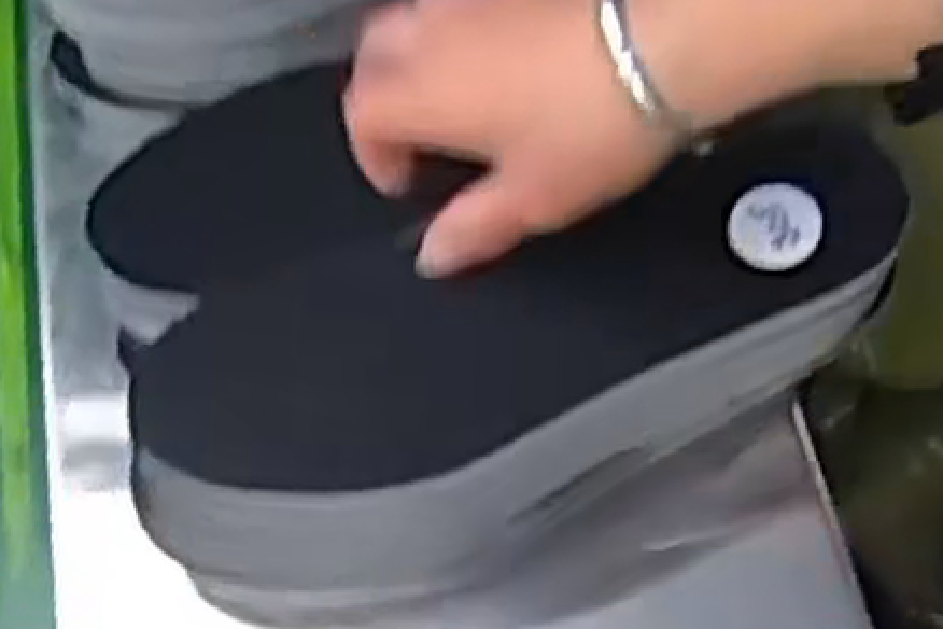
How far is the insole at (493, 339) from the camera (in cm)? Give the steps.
Opposite edges: (133, 434), (906, 214)
Actual size ≈ 23.4 cm
Apparent size = √((906 - 133)² + (434 - 214)²) = 804 px
Focal length ≈ 1670 px
Depth = focal length × actual size / apparent size = 1670 × 23.4 / 804 = 48.6 cm
